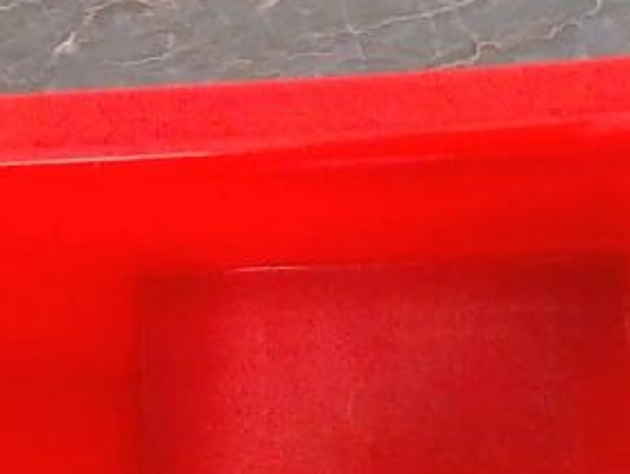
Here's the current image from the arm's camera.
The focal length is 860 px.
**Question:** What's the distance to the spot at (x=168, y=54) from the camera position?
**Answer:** 0.19 metres

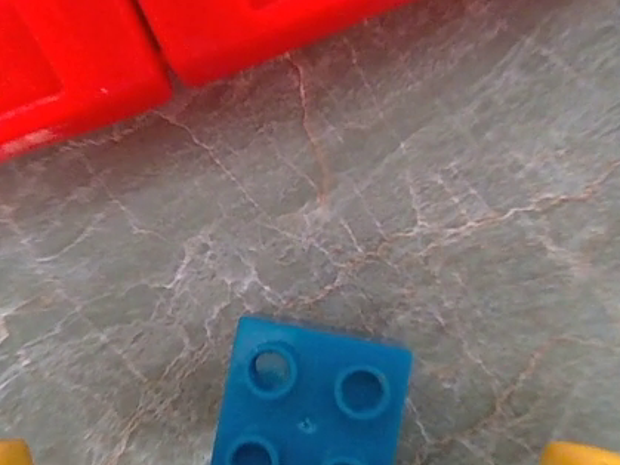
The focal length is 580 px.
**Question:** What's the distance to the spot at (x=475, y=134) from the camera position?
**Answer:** 0.12 metres

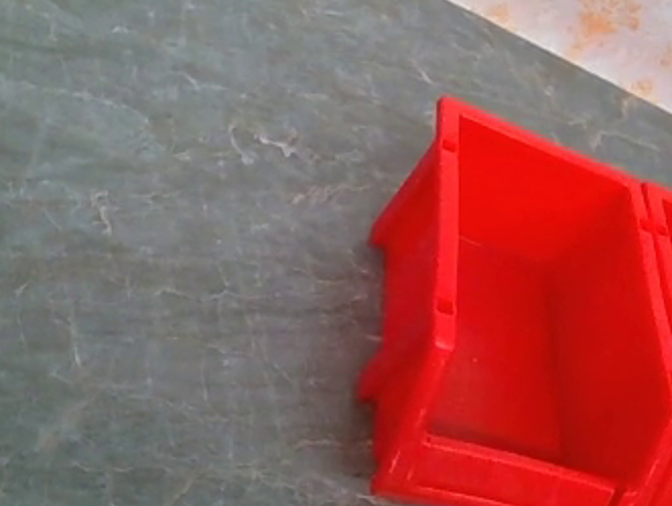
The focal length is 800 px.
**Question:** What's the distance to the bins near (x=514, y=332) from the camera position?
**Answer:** 0.41 metres

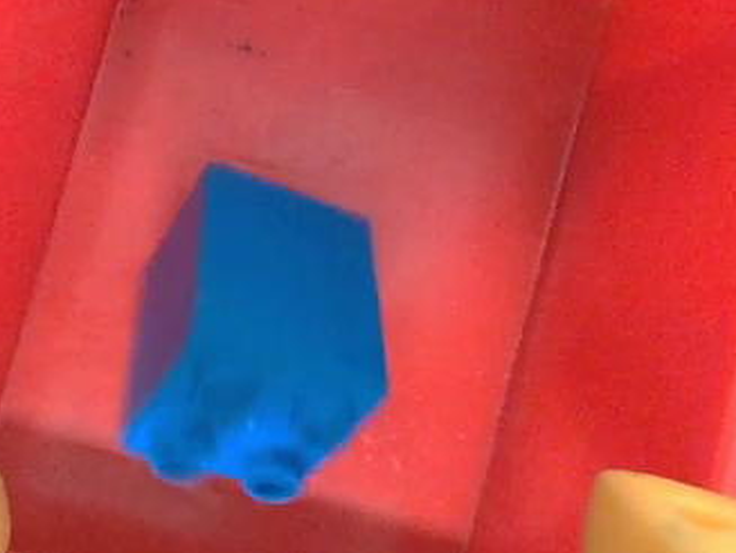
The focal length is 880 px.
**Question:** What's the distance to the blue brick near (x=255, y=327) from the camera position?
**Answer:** 0.14 metres

